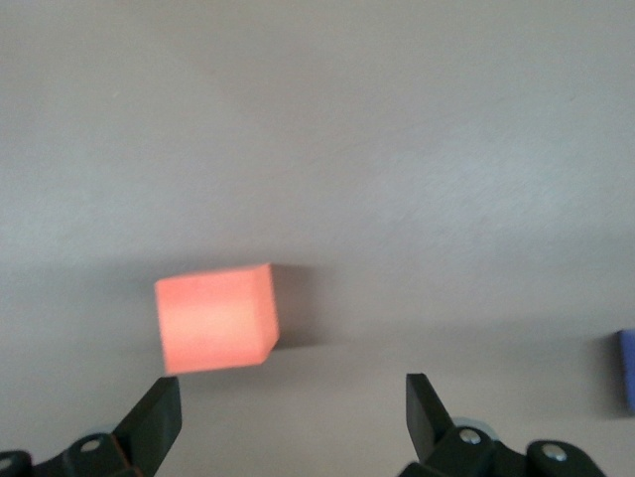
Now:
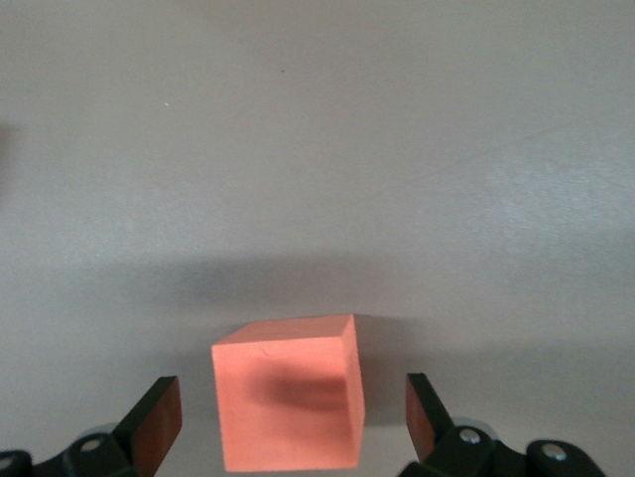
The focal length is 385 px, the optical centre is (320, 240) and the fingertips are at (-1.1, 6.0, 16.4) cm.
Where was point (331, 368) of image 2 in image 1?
[246, 293]
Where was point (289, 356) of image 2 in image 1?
[214, 284]
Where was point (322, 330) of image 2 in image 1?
[241, 270]
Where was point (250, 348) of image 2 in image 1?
[185, 281]
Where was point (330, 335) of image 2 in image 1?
[247, 270]
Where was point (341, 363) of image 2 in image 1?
[253, 290]
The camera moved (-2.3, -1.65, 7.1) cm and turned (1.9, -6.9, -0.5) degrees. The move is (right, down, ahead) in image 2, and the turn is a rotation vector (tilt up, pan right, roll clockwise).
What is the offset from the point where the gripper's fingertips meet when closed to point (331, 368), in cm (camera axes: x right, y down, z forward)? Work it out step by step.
In image 1: (246, 293)
Lens distortion: small
With the camera's turn undone = (246, 293) rotated by (-1.9, 6.9, 0.5) degrees = (292, 305)
Disparity in y = 305 - 368 = -63 px
Pixels from centre = 305 - 240 = 65 px
Depth = (focal length * move down - pixels from centre * move ahead) / disparity = (385 * (-1.65) - 65 * 7.1) / (-63) = (-635.25 - 461.5) / (-63) = -1096.75 / (-63) = 17.4 cm
Right of the camera = (x - centre x) * depth / focal length = (331 - 320) * 17.4 / 385 = 0.5 cm
Down from the camera = (y - centre y) * depth / focal length = (368 - 240) * 17.4 / 385 = 5.8 cm
Offset = (right, down, depth) - fingertips = (0.5, 5.8, 17.4) - (-1.1, 6.0, 16.4) = (1.6, -0.2, 1.0) cm
Is that point where the fingertips would close? maybe
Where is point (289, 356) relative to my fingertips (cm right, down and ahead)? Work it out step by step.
In image 1: (214, 284)
Lens distortion: small
With the camera's turn undone = (214, 284) rotated by (-1.9, 6.9, 0.5) degrees = (262, 295)
Disparity in y = 295 - 356 = -61 px
Pixels from centre = 295 - 240 = 55 px
Depth = (focal length * move down - pixels from centre * move ahead) / disparity = (385 * (-1.65) - 55 * 7.1) / (-61) = (-635.25 - 390.5) / (-61) = -1025.75 / (-61) = 16.8 cm
Right of the camera = (x - centre x) * depth / focal length = (289 - 320) * 16.8 / 385 = -1.4 cm
Down from the camera = (y - centre y) * depth / focal length = (356 - 240) * 16.8 / 385 = 5.1 cm
Offset = (right, down, depth) - fingertips = (-1.4, 5.1, 16.8) - (-1.1, 6.0, 16.4) = (-0.3, -0.9, 0.4) cm
Is that point where the fingertips would close? yes
